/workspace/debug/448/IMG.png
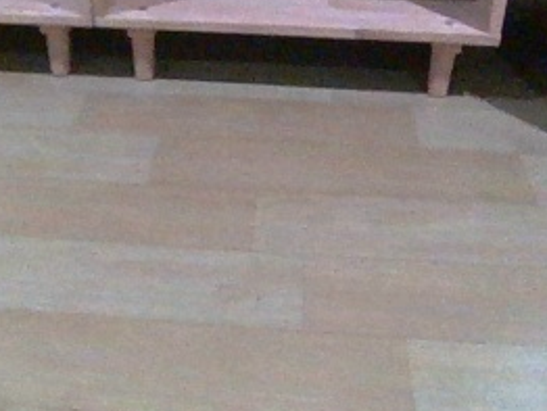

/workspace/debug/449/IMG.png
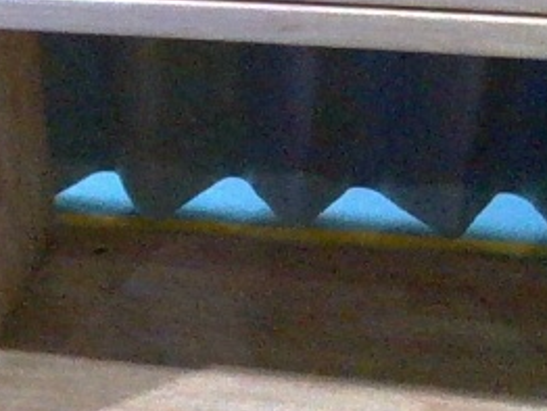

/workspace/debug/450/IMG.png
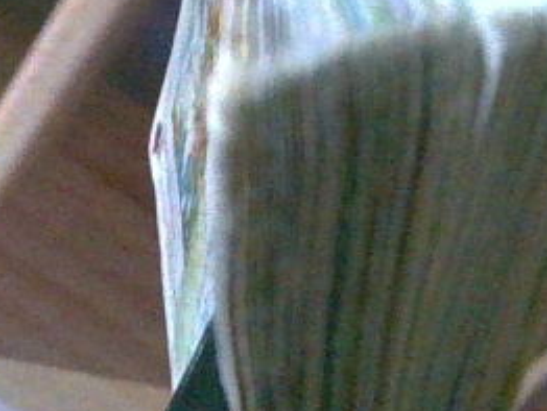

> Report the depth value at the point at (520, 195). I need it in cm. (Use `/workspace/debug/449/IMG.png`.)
~83.4 centimetres
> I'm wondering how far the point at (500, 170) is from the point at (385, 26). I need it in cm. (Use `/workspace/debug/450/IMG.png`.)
~1.4 centimetres
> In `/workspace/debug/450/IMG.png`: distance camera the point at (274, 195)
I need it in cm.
~6.1 centimetres
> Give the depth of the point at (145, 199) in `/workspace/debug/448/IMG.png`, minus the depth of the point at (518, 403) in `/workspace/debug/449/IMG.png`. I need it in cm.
33.5 centimetres
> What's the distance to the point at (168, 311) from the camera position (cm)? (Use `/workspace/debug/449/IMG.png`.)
~72.9 centimetres
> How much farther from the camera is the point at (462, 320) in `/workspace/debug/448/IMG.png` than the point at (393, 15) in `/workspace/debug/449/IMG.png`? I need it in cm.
52.2 centimetres
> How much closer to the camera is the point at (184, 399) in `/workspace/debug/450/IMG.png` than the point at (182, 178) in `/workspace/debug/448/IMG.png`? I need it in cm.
95.0 centimetres
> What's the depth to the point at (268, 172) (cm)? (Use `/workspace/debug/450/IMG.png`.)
~6.1 centimetres
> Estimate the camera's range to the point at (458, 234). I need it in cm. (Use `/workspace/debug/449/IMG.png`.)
~84.3 centimetres
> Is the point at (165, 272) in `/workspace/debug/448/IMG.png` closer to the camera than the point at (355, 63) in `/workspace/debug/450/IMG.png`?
no
